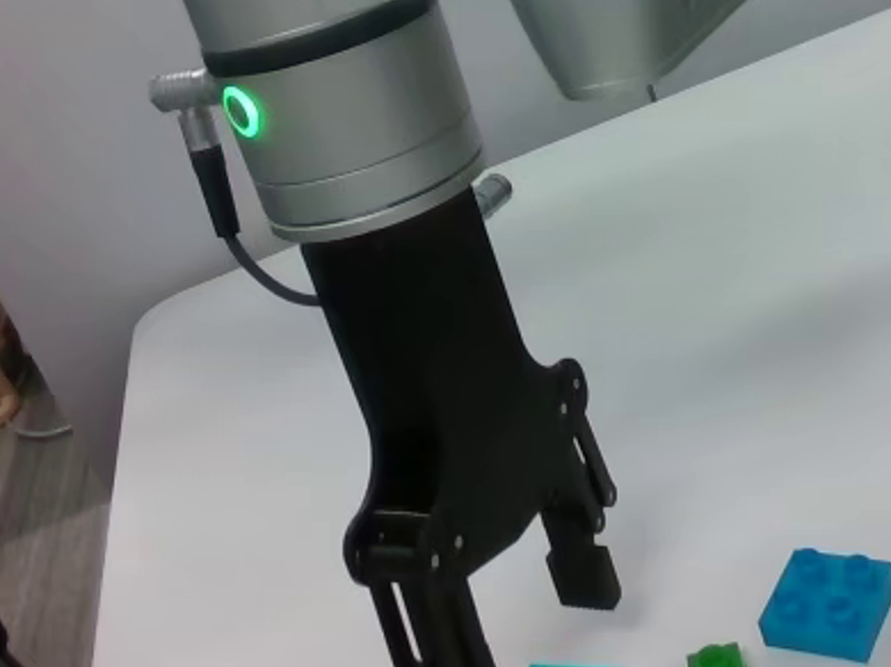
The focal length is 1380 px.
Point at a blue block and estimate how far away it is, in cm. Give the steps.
Pixel: (832, 601)
Endpoints: (773, 594), (888, 613)
Apparent size = √((888 − 773)² + (613 − 594)²) = 117 px
True size ≈ 3.4 cm
Distance from the camera = focal length × true size ÷ apparent size = 1380 × 3.4 ÷ 117 = 40.1 cm
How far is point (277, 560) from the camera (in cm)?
52.2
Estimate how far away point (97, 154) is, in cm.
75.9
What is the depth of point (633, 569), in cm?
45.4
